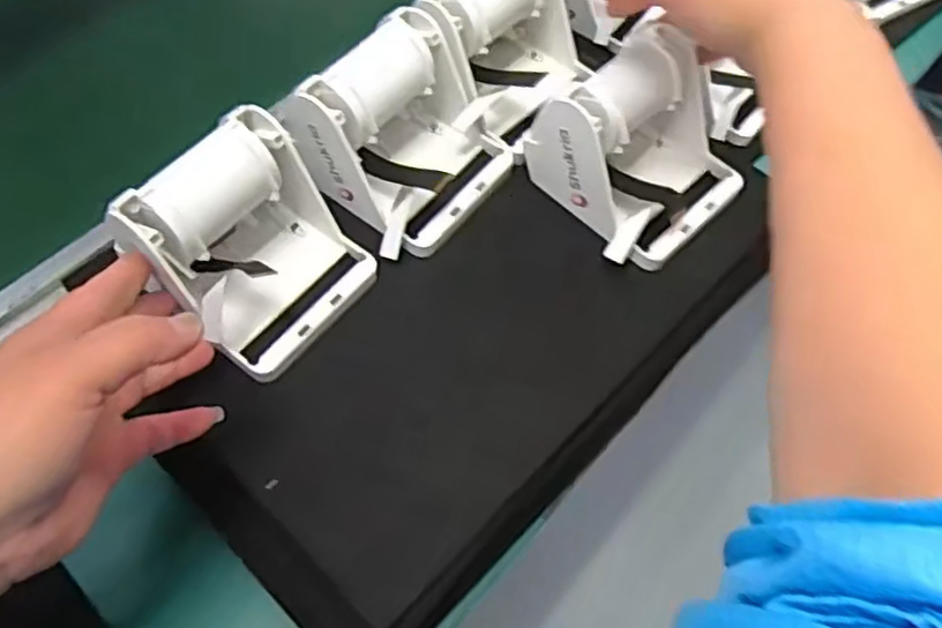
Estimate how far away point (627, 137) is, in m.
0.406
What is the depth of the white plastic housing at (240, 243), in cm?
39.2
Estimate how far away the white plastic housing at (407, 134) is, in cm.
43.3
